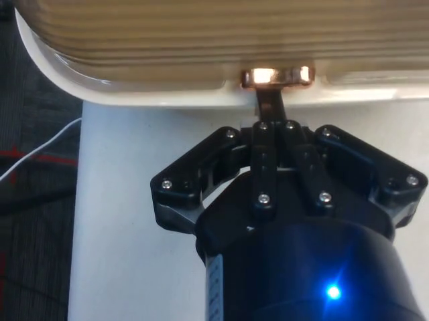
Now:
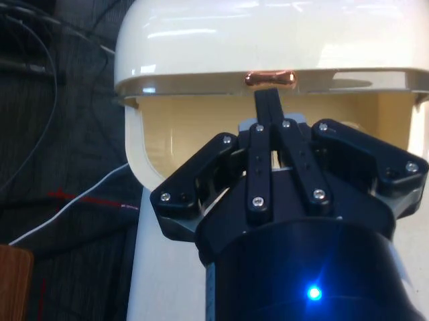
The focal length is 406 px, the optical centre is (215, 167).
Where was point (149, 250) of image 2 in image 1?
[94, 205]
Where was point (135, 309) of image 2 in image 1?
[79, 289]
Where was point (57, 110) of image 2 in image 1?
[4, 52]
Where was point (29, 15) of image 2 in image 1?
out of view
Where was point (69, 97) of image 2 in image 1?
[18, 36]
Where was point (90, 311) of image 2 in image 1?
[58, 285]
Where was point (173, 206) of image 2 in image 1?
moved
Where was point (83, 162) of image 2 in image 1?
[39, 114]
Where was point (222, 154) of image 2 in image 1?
moved
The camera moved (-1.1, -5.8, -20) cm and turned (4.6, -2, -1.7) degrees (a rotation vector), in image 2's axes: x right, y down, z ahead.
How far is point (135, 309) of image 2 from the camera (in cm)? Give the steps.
Same point in image 1: (79, 289)
Lens distortion: small
Without the rotation = (79, 289) rotated by (-4.6, 2, 1.7) degrees = (87, 320)
Parallax in x = 87 - 135 = -48 px
Pixels from centre = 87 - 215 = -128 px
Depth = (focal length · move right - pixels from centre · move ahead) / parallax = (406 · (-1.1) - (-128) · (-20)) / (-48) = (-446.6 - 2560) / (-48) = -3006.6 / (-48) = 62.6 cm
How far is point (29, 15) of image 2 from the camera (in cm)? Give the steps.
Same point in image 1: out of view, so can't triangulate
Depth ≈ 124.6 cm
